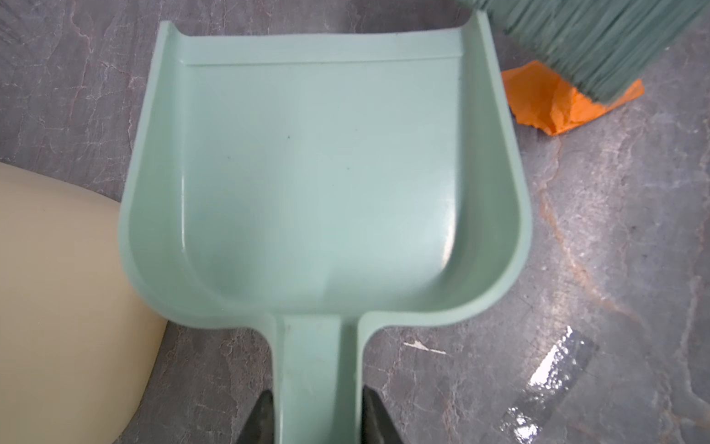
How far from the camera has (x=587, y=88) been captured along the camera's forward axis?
0.472 ft

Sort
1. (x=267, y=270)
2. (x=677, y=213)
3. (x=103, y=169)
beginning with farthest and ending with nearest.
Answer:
1. (x=103, y=169)
2. (x=677, y=213)
3. (x=267, y=270)

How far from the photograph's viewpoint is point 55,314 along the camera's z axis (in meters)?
0.14

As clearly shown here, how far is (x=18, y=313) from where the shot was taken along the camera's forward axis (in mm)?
120

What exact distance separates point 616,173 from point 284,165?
0.646ft

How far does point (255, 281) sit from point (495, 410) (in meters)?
0.17

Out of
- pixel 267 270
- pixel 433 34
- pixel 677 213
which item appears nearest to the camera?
pixel 267 270

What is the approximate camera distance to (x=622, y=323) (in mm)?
191

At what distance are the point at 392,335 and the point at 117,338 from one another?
0.582 feet

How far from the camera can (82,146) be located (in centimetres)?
26.7

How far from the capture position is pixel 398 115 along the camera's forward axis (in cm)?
14.0

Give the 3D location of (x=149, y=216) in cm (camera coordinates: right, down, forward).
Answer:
(-7.8, -0.2, 10.8)

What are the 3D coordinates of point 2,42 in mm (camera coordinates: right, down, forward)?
(-395, -189, 303)

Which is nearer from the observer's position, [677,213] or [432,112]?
[432,112]

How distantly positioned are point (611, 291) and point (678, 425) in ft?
0.23

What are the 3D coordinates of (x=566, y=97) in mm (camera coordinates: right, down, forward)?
(124, -69, 200)

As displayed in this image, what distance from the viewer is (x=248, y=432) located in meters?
0.07

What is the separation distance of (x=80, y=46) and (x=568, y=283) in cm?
45.7

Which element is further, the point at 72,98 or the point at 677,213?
the point at 72,98

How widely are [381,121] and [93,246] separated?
175mm

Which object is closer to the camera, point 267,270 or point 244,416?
point 267,270

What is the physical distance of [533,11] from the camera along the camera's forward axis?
0.440 ft

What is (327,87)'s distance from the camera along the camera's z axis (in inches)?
5.53
